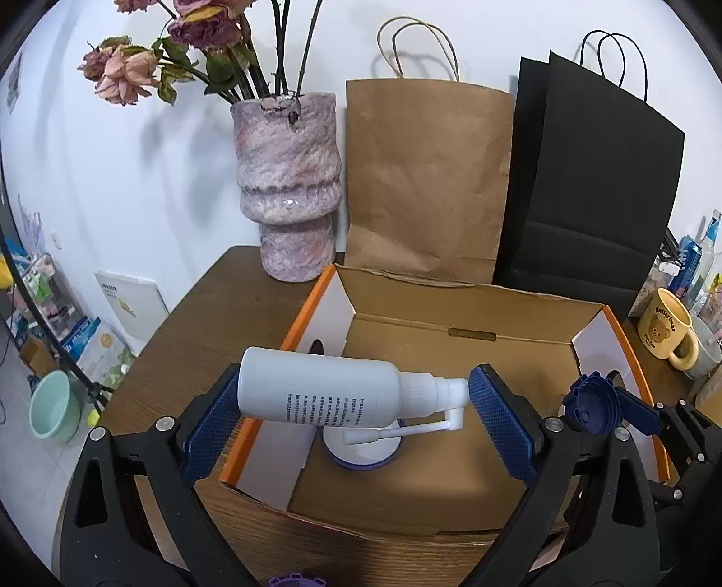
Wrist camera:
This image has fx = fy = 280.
The distance from the camera to the white spray bottle located at (325, 388) is 9.1 cm.
The distance from the camera to the spot at pixel (247, 243) is 47.5 cm.
Seen from the camera, the spot at pixel (475, 297) lies at a depth of 26.4 cm.
The extra depth of the spot at pixel (334, 354) over the spot at pixel (432, 411) is 14.3 cm.
Comparing how far the spot at pixel (556, 285) and the spot at pixel (581, 156) are from the camera, the farther is the spot at pixel (556, 285).
